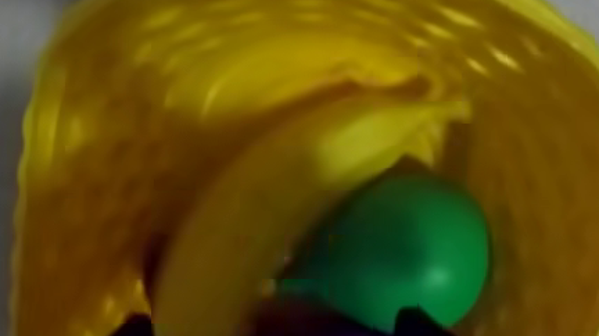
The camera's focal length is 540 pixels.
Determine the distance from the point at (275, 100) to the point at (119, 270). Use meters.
roughly 0.103 m

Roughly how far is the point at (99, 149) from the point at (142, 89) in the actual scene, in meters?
~0.029 m

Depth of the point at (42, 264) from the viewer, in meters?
0.174 m from the camera.

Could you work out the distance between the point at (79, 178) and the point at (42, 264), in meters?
Roughly 0.035 m.

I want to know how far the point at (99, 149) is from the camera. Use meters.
Estimated at 0.191 m.

